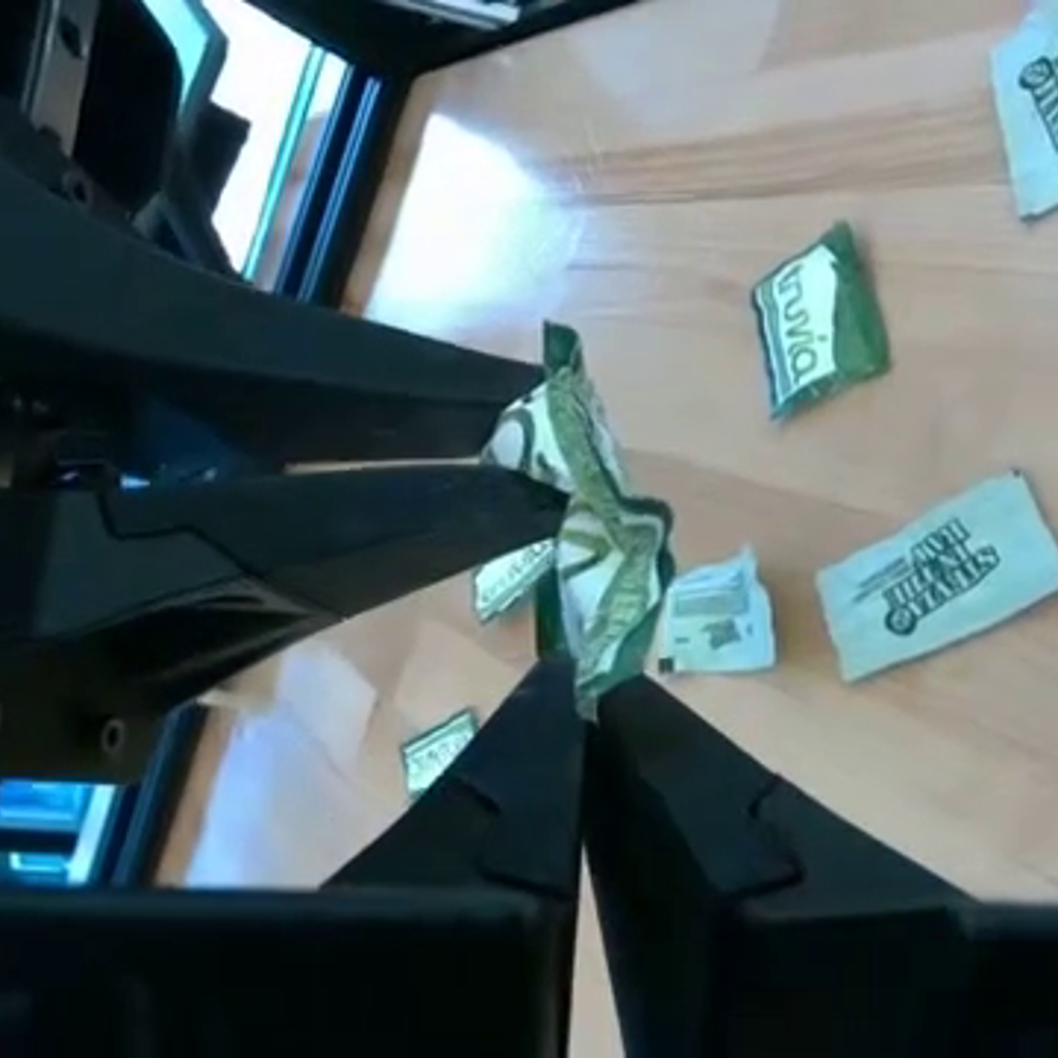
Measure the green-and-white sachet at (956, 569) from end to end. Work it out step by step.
Actual span ~ 5.9 cm
Opposite edges: (831, 632), (1043, 526)
Span in pixels = sqrt((1043 - 831)**2 + (632 - 526)**2) = 237 px
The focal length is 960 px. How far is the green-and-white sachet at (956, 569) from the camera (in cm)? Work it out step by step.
Distance from the camera = focal length * actual span / span in pixels = 960 * 5.9 / 237 = 23.9 cm
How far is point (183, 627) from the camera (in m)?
0.13
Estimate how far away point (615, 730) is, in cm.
8.6
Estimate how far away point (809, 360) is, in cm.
28.5
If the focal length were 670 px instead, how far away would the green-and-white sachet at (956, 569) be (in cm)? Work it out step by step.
Distance from the camera = focal length * actual span / span in pixels = 670 * 5.9 / 237 = 16.7 cm
